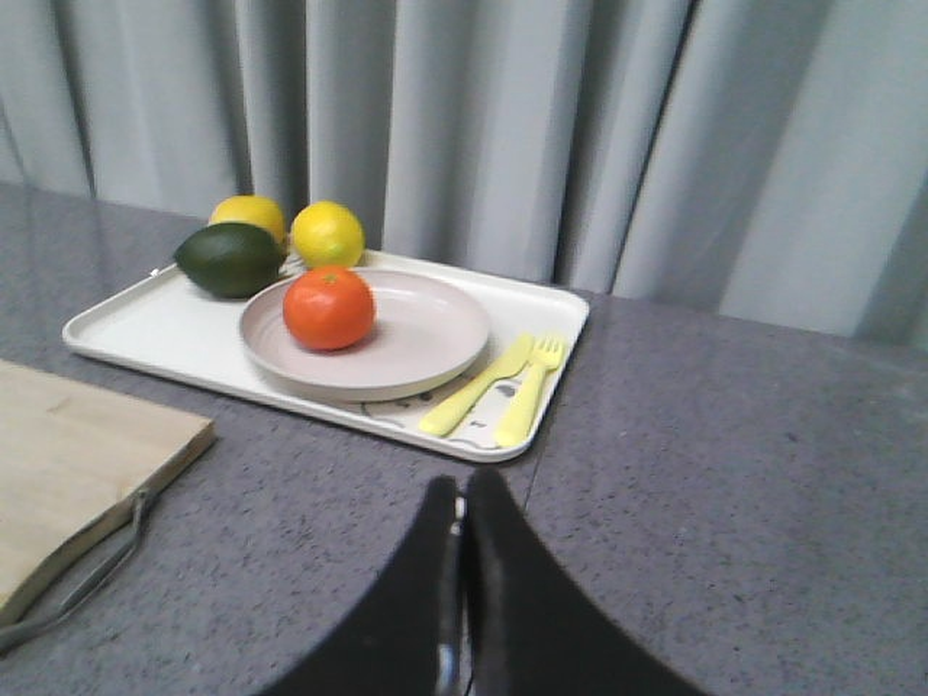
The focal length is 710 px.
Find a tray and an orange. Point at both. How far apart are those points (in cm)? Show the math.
Tray: at (163, 326), depth: about 58.5 cm
Orange: at (329, 311), depth: about 53.8 cm
Gap across the image: about 14.4 cm
Depth gap = 58.5 - 53.8 = 4.7 cm
Distance = sqrt(gap across the image^2 + depth gap^2) = sqrt(14.4^2 + 4.7^2) = 15.1 cm
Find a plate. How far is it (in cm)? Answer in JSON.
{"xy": [429, 332], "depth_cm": 61.3}
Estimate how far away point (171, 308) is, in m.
0.612
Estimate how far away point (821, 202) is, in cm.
64.5
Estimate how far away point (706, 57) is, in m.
0.598
